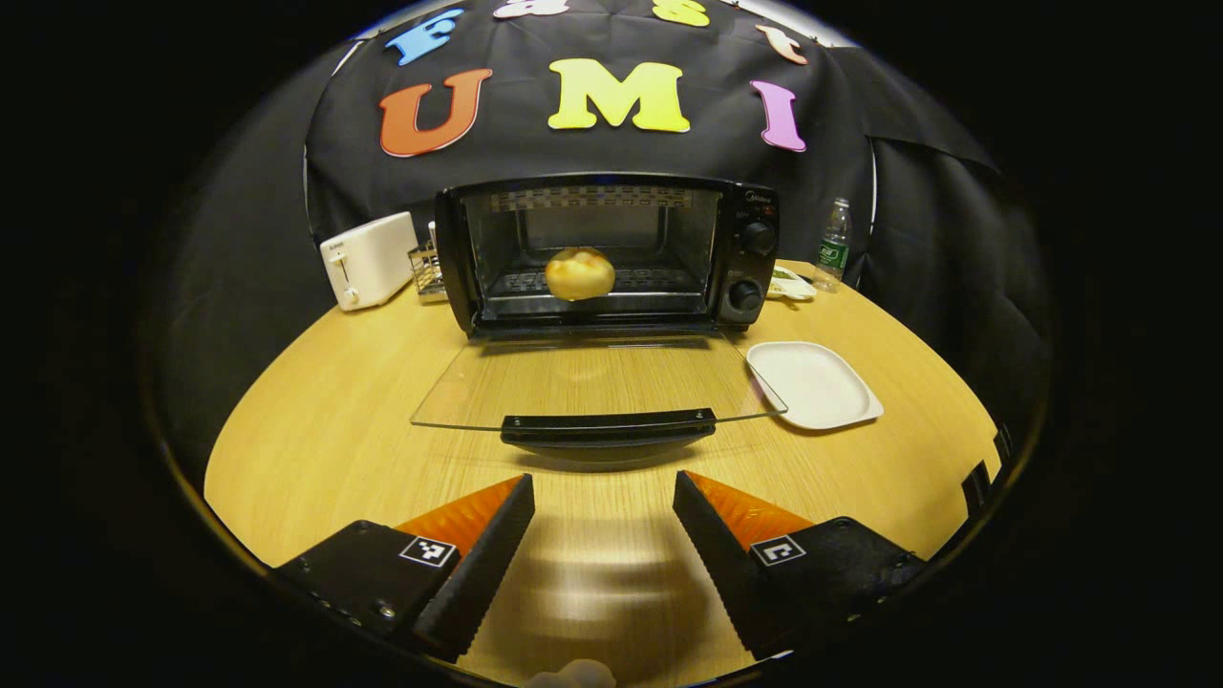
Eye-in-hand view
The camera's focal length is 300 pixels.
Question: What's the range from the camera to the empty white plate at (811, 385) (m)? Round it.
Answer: Roughly 0.25 metres

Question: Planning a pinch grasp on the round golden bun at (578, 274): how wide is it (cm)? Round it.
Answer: Roughly 7 centimetres

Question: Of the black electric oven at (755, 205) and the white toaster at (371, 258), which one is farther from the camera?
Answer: The white toaster

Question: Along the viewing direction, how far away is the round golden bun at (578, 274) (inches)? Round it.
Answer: Roughly 11 inches

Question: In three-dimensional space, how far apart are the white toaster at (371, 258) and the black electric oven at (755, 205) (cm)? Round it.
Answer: Roughly 52 centimetres

